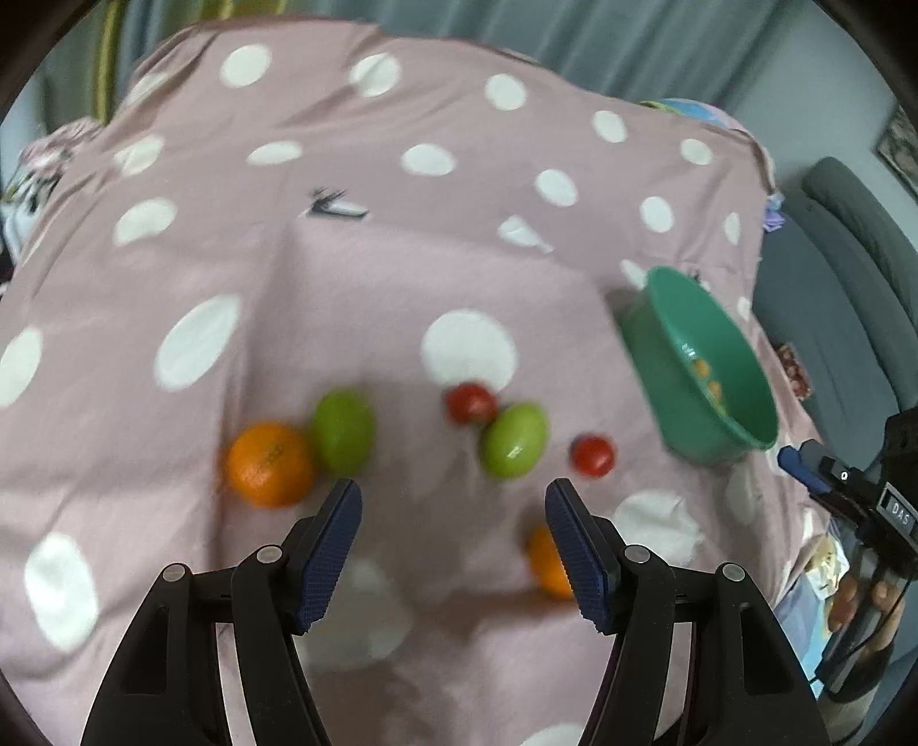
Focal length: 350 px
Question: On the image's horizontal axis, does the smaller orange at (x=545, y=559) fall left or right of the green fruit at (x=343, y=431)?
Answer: right

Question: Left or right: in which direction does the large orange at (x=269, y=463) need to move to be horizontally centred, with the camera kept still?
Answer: right

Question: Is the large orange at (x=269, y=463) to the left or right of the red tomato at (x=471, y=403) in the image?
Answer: left

